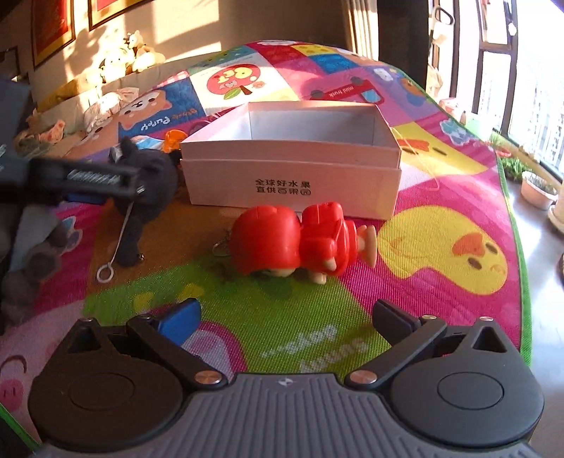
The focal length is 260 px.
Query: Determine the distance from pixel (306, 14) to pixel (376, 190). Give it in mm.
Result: around 1419 millimeters
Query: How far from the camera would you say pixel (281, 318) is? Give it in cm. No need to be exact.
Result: around 15 centimeters
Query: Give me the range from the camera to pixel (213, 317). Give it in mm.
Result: around 156 millimeters
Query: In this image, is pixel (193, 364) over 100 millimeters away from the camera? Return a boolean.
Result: false
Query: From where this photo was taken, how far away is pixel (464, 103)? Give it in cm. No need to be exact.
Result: around 252 centimeters
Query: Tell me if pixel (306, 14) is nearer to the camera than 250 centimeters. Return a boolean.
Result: true
